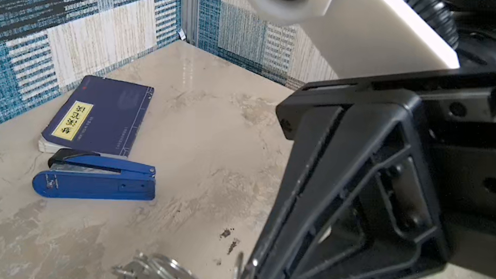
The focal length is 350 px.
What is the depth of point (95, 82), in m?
0.652
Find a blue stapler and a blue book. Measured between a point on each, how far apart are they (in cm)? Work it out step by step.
Blue stapler: pixel (84, 174), depth ≈ 44.9 cm
Blue book: pixel (94, 124), depth ≈ 56.2 cm
Offset in the image plane ≈ 6.2 cm
Depth offset = 56.2 − 44.9 = 11.3 cm
Distance = √(offset in the image plane² + depth offset²) = √(6.2² + 11.3²) = 12.9 cm
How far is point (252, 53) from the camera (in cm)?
83.9
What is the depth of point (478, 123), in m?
0.119
